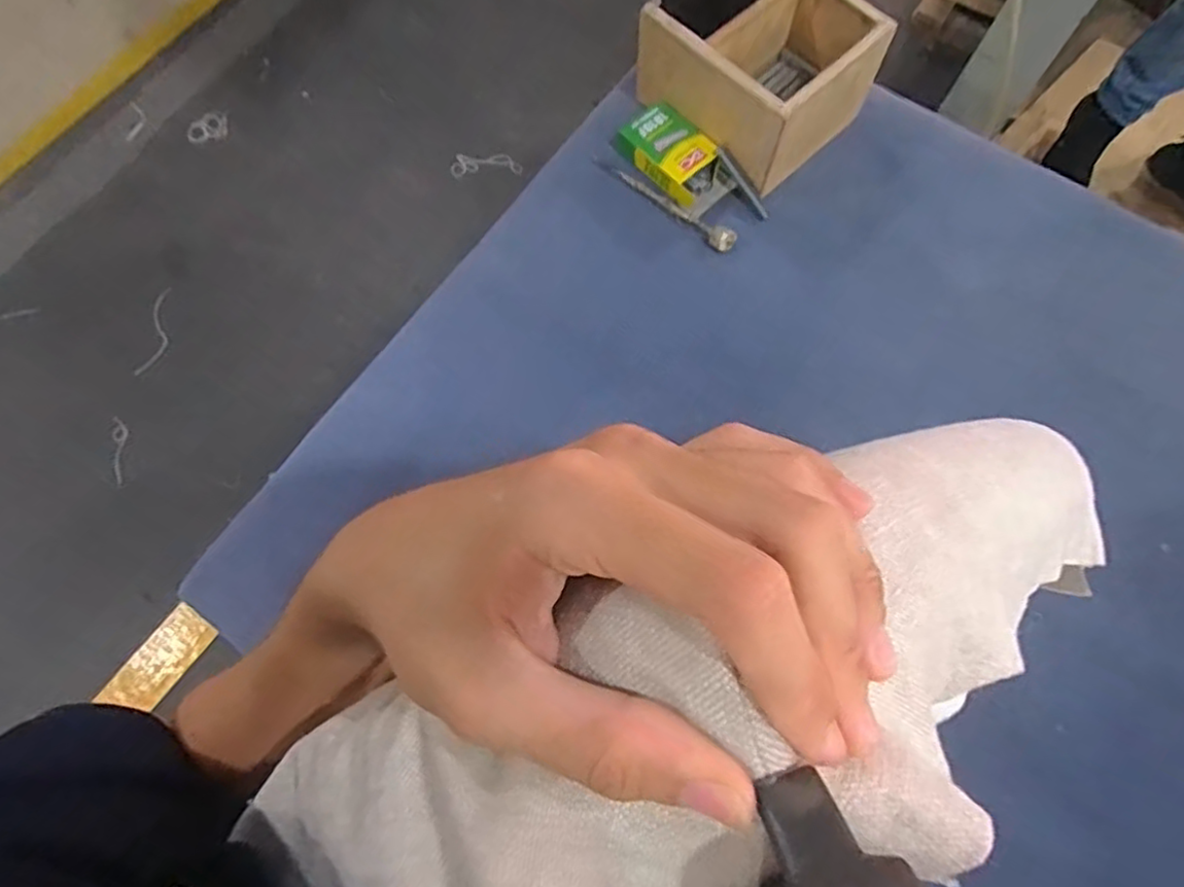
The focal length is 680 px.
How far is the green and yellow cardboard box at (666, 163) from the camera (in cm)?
82.6
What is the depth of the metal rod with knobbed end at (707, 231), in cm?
82.1
